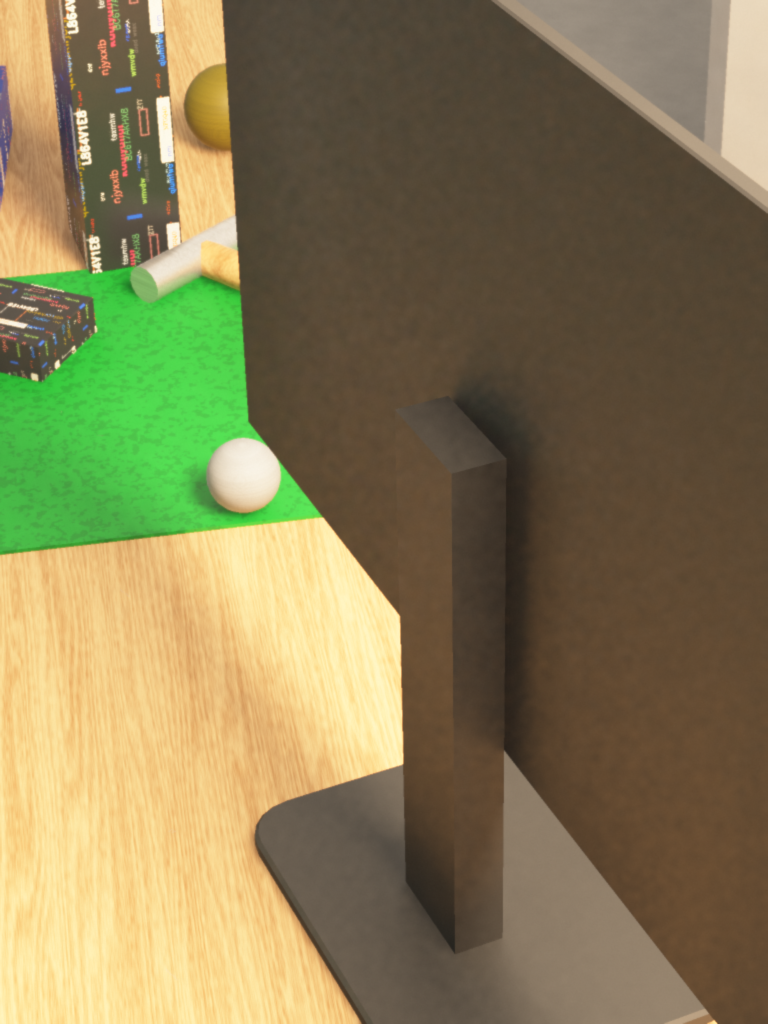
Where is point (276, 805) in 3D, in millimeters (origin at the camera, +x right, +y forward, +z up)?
(-54, 1224, -149)

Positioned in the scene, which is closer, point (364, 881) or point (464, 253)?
point (464, 253)

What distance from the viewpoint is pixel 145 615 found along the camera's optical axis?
1.38 m

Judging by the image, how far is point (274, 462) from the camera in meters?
1.44

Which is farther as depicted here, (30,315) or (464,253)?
(30,315)

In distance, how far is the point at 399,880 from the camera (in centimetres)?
117.6

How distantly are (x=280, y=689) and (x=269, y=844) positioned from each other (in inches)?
5.36

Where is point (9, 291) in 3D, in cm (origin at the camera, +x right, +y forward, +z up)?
(-25.3, 163.1, 14.9)

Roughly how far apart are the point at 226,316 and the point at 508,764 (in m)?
0.51

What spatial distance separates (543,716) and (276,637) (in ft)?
1.16

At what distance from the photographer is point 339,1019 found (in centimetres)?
111.5

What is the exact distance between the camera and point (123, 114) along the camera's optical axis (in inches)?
64.86

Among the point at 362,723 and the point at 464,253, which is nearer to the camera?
the point at 464,253

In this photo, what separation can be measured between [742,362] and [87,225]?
0.96m

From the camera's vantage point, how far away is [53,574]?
55.55 inches

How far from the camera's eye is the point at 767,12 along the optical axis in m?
3.10

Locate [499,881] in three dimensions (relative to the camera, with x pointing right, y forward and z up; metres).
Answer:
(0.054, 1.121, -0.171)

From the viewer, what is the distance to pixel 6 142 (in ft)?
6.08

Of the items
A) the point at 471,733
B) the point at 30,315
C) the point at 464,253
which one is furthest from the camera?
the point at 30,315

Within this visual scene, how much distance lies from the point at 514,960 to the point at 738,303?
0.45 metres

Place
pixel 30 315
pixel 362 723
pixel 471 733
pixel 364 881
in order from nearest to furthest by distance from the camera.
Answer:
pixel 471 733 → pixel 364 881 → pixel 362 723 → pixel 30 315

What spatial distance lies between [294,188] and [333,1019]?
390mm

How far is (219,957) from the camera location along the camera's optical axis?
1.15 m
